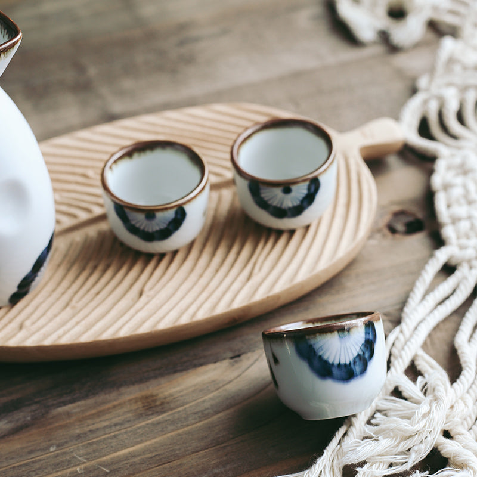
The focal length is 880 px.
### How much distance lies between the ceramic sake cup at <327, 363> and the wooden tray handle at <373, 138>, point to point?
19.1 centimeters

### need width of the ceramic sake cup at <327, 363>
4.7 centimeters

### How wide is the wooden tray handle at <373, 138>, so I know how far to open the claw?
2.1 centimeters

